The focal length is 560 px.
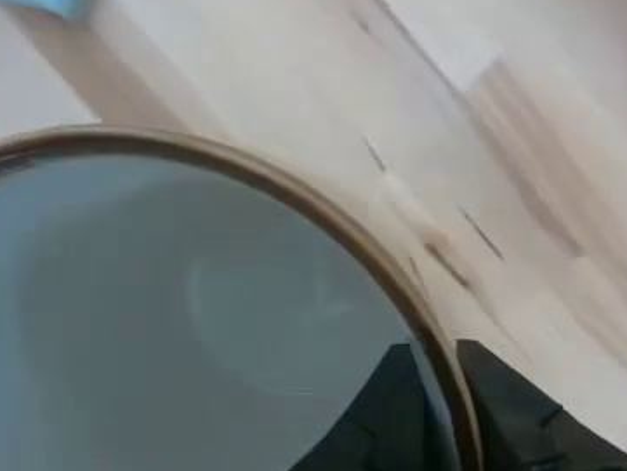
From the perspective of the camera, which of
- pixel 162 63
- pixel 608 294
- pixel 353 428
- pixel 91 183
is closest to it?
pixel 353 428

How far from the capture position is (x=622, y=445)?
0.252 m

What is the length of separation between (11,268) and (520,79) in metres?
0.209

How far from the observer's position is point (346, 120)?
0.849 ft

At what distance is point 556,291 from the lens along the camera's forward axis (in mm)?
250

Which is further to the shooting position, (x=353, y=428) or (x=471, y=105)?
(x=471, y=105)

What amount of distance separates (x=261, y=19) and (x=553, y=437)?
0.777 feet

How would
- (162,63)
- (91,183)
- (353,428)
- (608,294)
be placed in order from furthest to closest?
1. (162,63)
2. (608,294)
3. (91,183)
4. (353,428)

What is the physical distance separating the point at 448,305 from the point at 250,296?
0.157 metres

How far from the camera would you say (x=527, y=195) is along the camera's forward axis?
248 millimetres

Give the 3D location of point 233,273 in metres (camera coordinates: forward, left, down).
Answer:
(0.124, 0.017, 0.008)

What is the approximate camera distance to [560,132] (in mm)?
244

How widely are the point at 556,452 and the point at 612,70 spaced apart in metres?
0.227

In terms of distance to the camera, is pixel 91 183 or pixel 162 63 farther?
pixel 162 63

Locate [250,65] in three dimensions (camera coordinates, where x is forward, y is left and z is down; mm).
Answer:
(264, 28, -77)

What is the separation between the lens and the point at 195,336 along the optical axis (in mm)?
133

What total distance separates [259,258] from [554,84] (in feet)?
0.605

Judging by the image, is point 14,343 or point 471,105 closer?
point 14,343

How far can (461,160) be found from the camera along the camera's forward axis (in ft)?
0.827

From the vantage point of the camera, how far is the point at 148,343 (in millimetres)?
135

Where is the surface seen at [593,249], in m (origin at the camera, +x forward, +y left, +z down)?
(0.246, -0.128, 0.006)

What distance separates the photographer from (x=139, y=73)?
0.893 ft

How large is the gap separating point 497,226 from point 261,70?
0.424 feet
